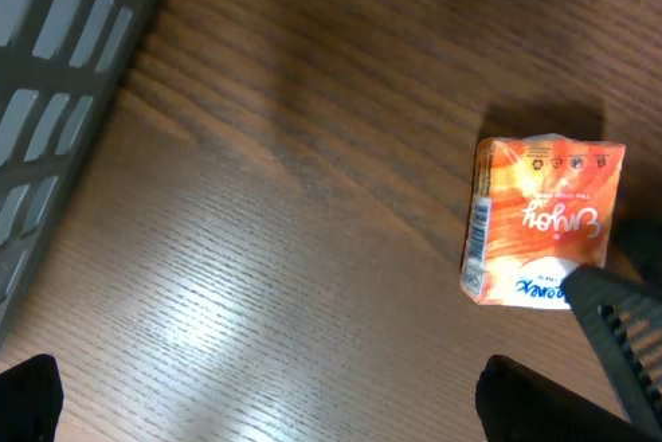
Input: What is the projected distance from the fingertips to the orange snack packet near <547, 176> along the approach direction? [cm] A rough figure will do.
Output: 10
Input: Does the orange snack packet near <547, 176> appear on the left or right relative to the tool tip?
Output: right
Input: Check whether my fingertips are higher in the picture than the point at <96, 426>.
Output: yes
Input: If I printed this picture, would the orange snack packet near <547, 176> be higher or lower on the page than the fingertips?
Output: higher
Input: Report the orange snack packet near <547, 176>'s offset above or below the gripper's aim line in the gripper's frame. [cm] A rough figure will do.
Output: 1 up
